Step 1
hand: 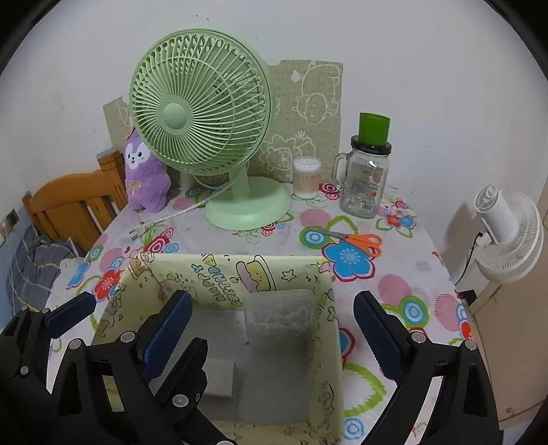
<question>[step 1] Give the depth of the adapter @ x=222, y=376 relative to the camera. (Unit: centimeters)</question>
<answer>About 16.0 cm</answer>
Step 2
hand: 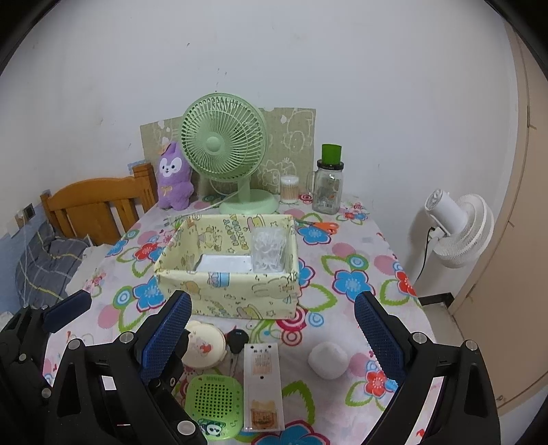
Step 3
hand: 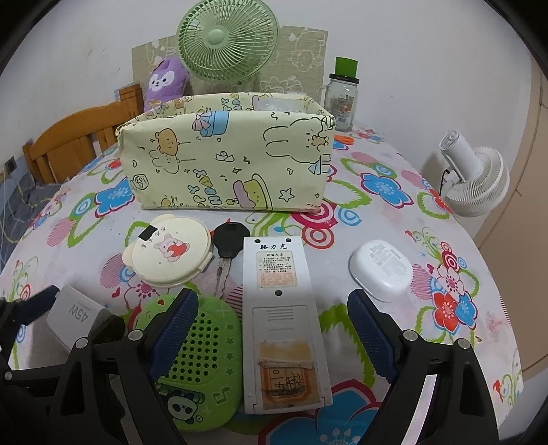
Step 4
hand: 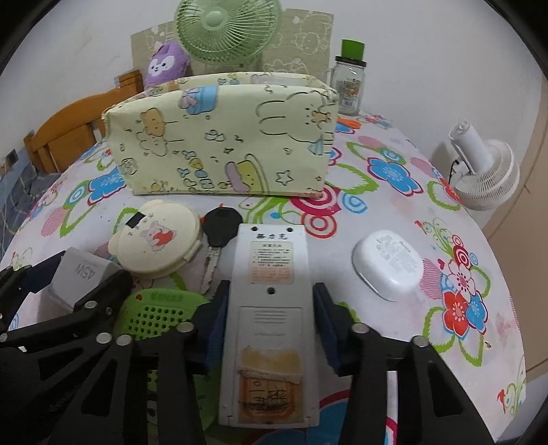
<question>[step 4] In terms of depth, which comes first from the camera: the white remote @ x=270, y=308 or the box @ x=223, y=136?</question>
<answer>The white remote</answer>
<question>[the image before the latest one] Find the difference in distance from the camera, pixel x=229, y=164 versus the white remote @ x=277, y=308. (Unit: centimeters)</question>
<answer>About 4.8 cm</answer>
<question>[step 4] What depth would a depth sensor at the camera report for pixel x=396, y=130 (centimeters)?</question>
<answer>About 37.7 cm</answer>
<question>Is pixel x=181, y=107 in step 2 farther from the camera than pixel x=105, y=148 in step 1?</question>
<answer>Yes</answer>
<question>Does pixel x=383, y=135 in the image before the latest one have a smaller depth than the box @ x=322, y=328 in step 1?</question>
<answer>No</answer>
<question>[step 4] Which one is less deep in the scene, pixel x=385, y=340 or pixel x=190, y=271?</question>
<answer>Pixel x=385, y=340</answer>
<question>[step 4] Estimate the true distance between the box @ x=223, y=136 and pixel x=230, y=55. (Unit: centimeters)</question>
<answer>About 30.7 cm</answer>
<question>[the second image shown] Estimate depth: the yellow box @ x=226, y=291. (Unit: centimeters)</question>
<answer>About 25.7 cm</answer>
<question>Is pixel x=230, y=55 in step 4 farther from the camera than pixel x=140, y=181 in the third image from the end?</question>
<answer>No</answer>
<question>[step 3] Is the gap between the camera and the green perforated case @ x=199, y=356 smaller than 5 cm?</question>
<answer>No</answer>
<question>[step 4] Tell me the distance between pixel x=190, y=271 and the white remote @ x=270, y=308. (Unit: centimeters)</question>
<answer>About 6.5 cm</answer>
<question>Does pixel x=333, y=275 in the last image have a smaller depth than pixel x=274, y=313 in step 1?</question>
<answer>Yes</answer>
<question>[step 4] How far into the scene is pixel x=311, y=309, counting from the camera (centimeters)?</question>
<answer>About 10.1 cm</answer>
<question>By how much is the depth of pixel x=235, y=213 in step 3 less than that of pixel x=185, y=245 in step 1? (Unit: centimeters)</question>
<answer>13.7 cm</answer>
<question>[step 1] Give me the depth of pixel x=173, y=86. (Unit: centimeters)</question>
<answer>About 17.8 cm</answer>
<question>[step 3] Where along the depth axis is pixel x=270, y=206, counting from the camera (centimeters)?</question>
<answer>About 19.7 cm</answer>
